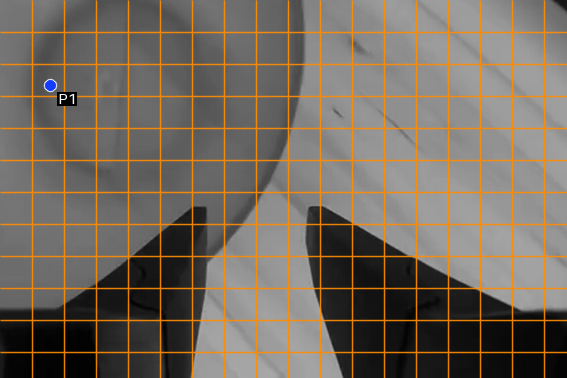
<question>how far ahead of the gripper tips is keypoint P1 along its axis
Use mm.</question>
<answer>106 millimetres.</answer>
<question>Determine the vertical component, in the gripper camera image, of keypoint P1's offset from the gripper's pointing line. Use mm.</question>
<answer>Up by 14 millimetres.</answer>
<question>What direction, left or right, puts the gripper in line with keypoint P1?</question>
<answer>Left.</answer>
